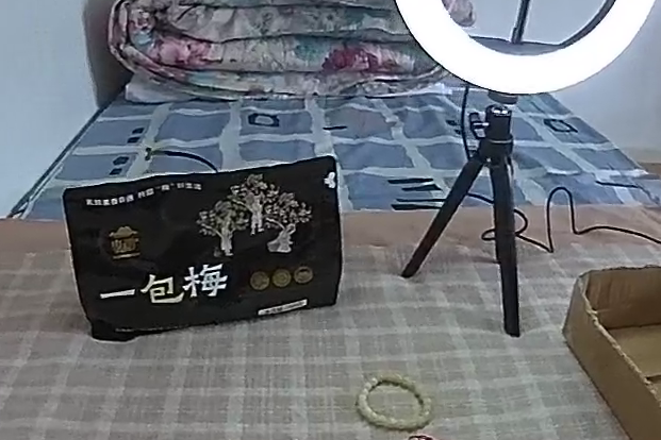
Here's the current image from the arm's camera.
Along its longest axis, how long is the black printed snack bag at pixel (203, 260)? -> End to end, the black printed snack bag at pixel (203, 260) spans about 23.8 centimetres.
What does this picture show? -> It shows a black bag with Chinese writing and tree drawings standing on a checked cloth, with a pale beaded bracelet, a cardboard box, a glowing ring light on a tripod and folded floral bedding around it.
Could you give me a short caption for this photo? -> A black printed bag, a beaded bracelet and a lit ring light sit on a plaid-covered surface.
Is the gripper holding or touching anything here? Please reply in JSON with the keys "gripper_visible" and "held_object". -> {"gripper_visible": false, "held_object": null}
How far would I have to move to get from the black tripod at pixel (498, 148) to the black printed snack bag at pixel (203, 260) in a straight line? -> The real-world distance between the black tripod at pixel (498, 148) and the black printed snack bag at pixel (203, 260) is approximately 28.1 centimetres.
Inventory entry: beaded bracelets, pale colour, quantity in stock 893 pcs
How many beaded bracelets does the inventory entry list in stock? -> 893 pcs
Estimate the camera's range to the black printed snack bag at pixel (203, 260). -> Measured from the camera, the black printed snack bag at pixel (203, 260) is 56.6 centimetres away.
